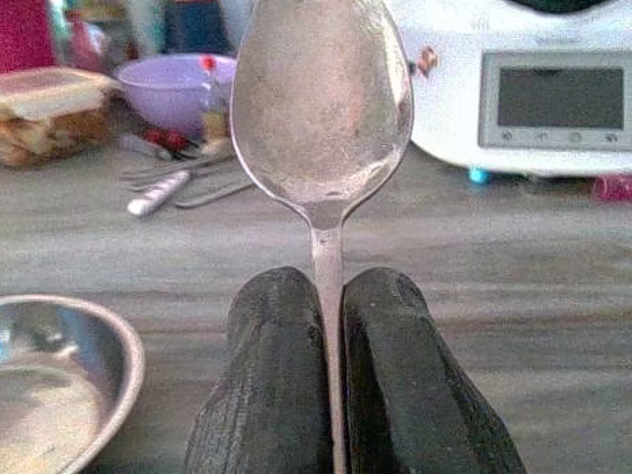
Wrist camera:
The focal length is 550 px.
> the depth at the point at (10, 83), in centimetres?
54 centimetres
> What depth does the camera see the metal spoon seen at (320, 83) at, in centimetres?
12 centimetres
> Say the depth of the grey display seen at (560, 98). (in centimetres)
44 centimetres
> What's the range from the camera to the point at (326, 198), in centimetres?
12 centimetres
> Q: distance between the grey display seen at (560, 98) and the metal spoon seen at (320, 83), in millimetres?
371 millimetres
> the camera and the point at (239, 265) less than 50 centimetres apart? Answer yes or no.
yes
